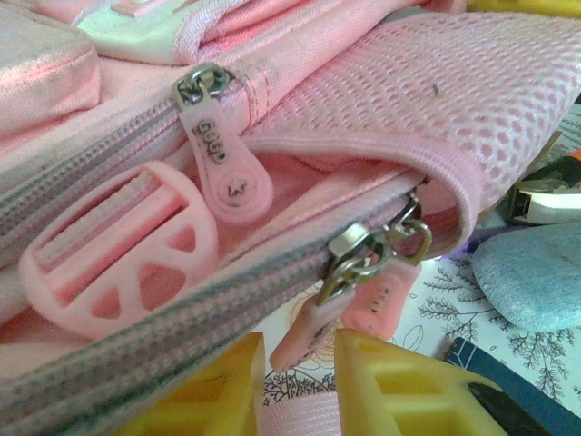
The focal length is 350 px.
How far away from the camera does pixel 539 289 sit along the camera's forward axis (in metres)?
0.189

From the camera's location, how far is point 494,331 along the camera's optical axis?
205 mm

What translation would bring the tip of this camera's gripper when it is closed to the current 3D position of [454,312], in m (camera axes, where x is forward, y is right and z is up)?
(0.114, 0.093, -0.021)

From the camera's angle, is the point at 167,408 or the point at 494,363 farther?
the point at 494,363

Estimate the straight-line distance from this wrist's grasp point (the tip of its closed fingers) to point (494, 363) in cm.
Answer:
13.8

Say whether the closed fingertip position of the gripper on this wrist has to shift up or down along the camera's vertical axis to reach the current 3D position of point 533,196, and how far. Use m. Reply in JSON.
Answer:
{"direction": "up", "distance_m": 0.050}

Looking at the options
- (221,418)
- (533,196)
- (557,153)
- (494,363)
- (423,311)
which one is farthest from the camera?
(557,153)

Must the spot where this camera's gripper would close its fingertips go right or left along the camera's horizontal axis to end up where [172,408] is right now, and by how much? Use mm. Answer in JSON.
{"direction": "left", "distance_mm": 22}

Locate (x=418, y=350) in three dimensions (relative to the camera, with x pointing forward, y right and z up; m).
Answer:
(0.189, 0.067, -0.071)

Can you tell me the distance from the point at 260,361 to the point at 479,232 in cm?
20.2

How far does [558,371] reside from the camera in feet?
0.642

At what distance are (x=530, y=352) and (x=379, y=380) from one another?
0.181m

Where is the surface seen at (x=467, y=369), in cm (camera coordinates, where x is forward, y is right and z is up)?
(17.6, 8.7, -7.6)

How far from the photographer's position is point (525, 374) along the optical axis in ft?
0.625

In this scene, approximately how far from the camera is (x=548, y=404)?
16.8cm

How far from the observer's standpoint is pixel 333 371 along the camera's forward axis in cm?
17.2

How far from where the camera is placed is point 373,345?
0.262 feet

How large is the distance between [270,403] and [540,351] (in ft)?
0.525

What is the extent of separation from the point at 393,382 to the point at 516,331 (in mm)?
178

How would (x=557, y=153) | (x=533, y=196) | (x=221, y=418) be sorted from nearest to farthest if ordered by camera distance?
1. (x=221, y=418)
2. (x=533, y=196)
3. (x=557, y=153)

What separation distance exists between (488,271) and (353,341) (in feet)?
0.514

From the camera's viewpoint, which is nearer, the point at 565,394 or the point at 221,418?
the point at 221,418

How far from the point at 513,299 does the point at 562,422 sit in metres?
0.058

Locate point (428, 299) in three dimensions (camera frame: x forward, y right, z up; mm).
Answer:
(211, 81, -48)

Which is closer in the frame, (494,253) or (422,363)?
(422,363)

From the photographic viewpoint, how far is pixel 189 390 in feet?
0.215

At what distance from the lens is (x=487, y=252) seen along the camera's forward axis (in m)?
0.210
